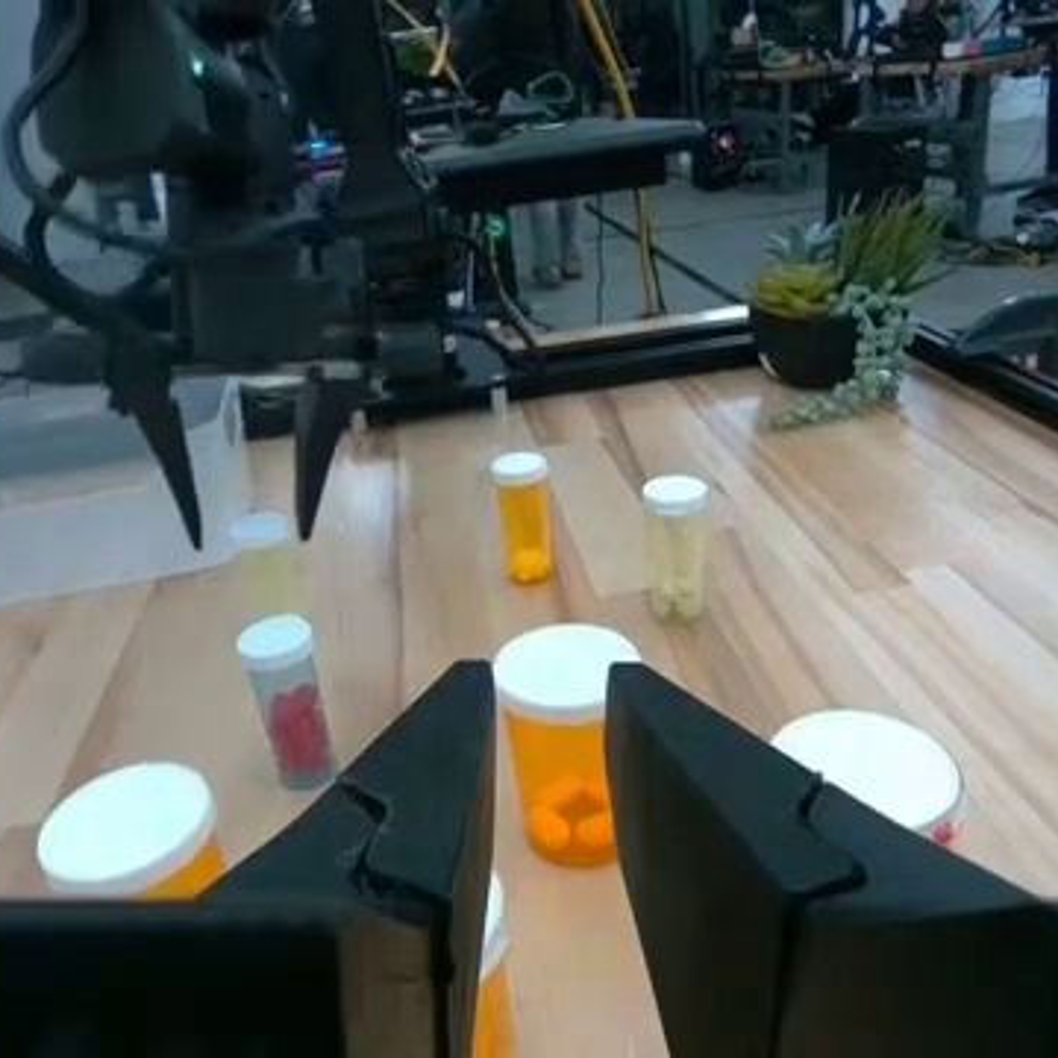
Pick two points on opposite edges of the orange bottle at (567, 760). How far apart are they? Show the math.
Physical size ≈ 7.8 cm
Endpoints: (567, 624), (567, 865)
Apparent size = 865 - 624 = 241 px
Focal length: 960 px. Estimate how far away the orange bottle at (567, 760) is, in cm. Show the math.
Depth = focal length × physical size / apparent size = 960 × 7.8 / 241 = 31.1 cm
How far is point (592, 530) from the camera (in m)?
0.529
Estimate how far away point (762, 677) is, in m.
0.389
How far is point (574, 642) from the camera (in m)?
0.298
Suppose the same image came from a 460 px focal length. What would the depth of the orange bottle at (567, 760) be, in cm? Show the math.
Depth = focal length × physical size / apparent size = 460 × 7.8 / 241 = 14.9 cm
